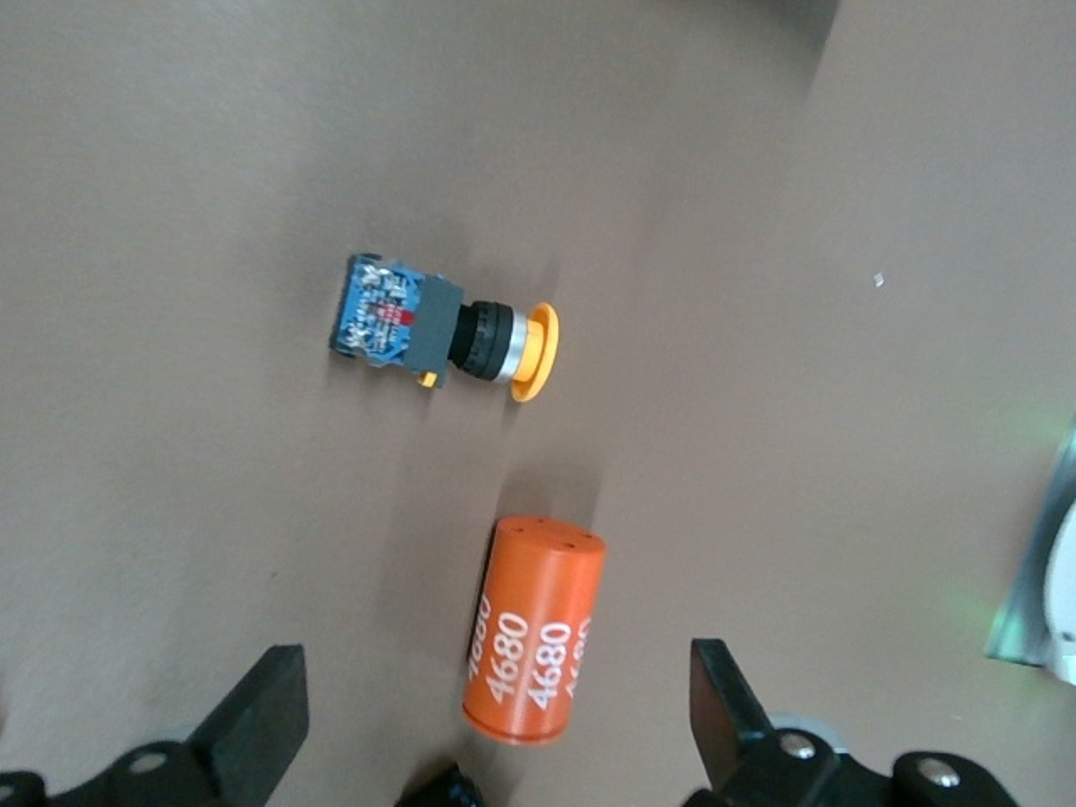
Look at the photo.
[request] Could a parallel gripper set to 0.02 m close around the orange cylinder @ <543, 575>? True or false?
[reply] false
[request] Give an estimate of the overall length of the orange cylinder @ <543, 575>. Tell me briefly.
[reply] Looks like 0.087 m.
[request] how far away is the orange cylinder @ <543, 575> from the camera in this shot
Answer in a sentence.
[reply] I'd say 0.249 m.
